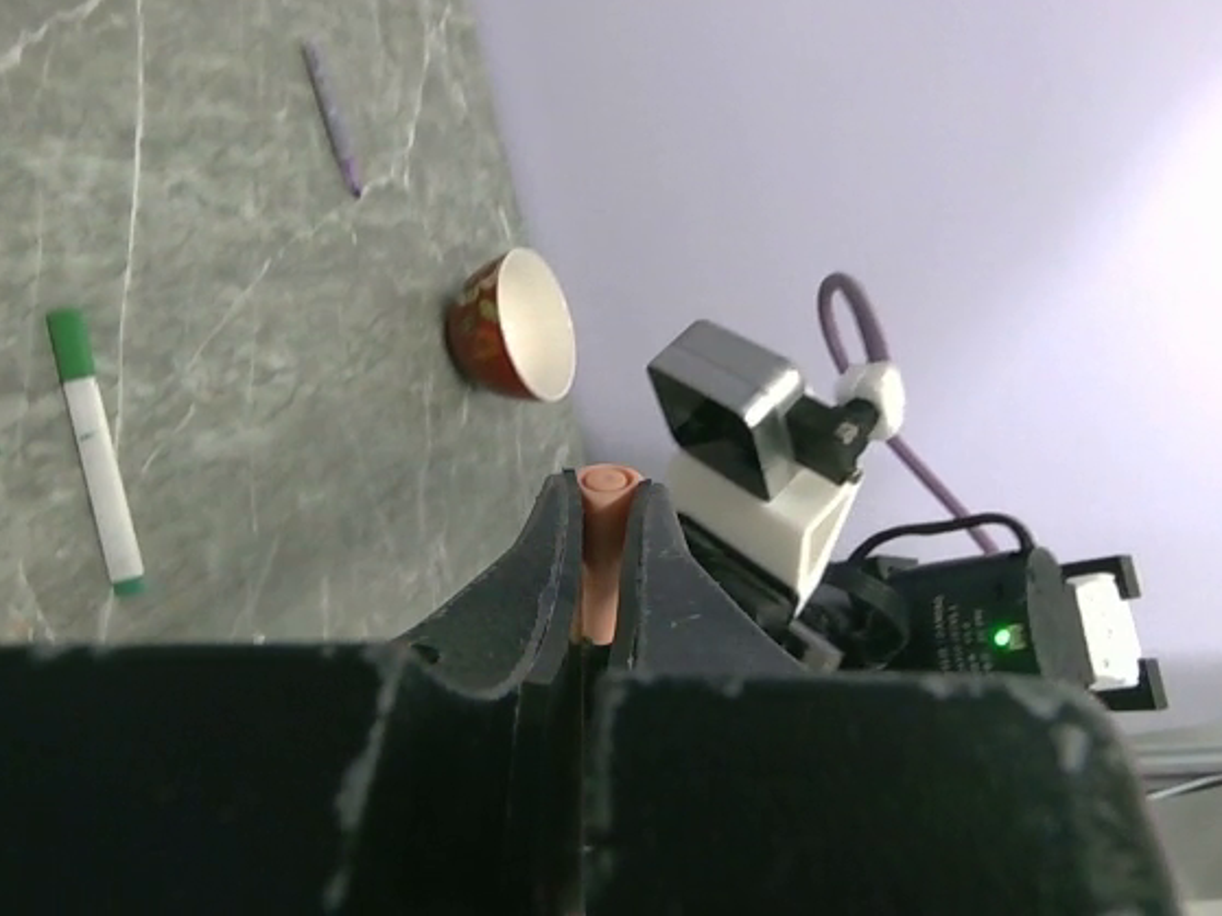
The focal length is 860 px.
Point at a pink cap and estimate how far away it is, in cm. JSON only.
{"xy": [608, 484], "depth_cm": 13.7}
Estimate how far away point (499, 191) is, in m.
0.764
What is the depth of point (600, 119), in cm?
81.0
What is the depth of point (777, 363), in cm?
23.1
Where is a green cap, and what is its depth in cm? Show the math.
Position in the image: (66, 324)
Opposite edges: (62, 308), (78, 376)
Apparent size = √((78 − 62)² + (376 − 308)²) = 70 px
True size ≈ 3.0 cm
Depth = focal length × true size / apparent size = 860 × 3.0 / 70 = 36.9 cm
